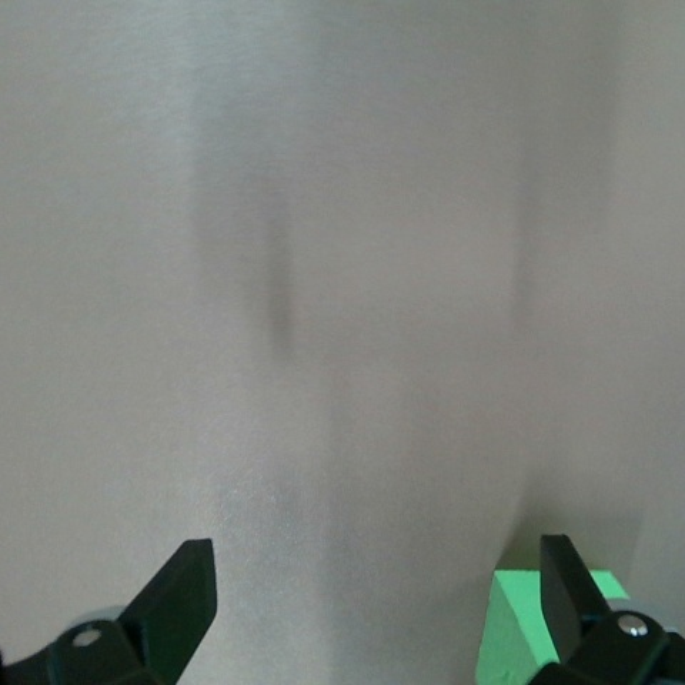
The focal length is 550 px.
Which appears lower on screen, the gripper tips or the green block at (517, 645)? The green block at (517, 645)
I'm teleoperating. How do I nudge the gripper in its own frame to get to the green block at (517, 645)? Right by 52 millimetres / down by 64 millimetres / forward by 44 millimetres
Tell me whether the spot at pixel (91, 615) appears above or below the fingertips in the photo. Below
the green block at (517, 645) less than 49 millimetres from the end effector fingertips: No
